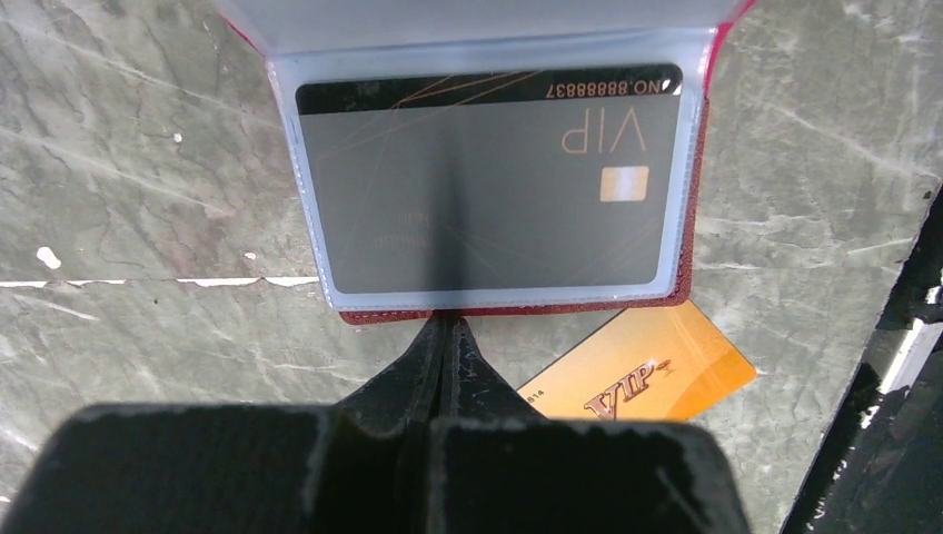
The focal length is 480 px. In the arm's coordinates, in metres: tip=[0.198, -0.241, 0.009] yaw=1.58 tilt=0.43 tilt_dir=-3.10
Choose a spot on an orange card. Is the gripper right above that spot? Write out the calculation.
Orange card: pixel (656, 366)
Going straight down, the gripper lands at: (451, 321)
Gap right in the image ≈ 0.069 m
Gap up in the image ≈ -0.018 m
Image right, in the arm's axes = (cos(yaw), sin(yaw)) = (cos(1.58), sin(1.58)) = (-0.009, 1.000)
Image up, in the arm's axes = (-sin(yaw), cos(yaw)) = (-1.000, -0.009)
Move = gap right × image right + gap up × image up = 0.069 × (-0.009, 1.000) + (-0.018) × (-1.000, -0.009) = (0.017, 0.069) m
Target = tip + move = (0.198, -0.241) + (0.017, 0.069) = (0.215, -0.172) m
Length of the move = √(0.017² + 0.069²) = 0.071 m
Lined up (within 0.02 m)? 0.071 ≥ 0.02, so no
